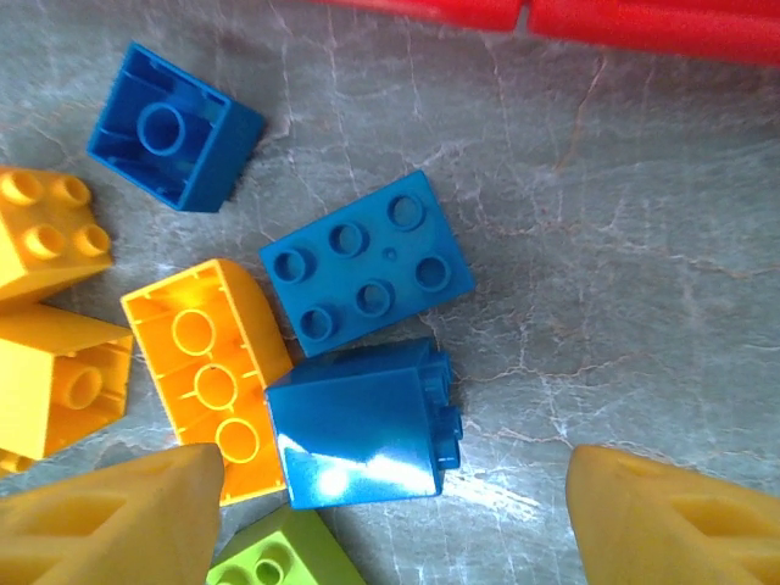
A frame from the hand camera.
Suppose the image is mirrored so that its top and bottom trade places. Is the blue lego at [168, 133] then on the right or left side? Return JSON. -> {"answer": "left"}
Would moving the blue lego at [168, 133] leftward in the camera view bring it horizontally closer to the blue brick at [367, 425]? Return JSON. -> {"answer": "no"}
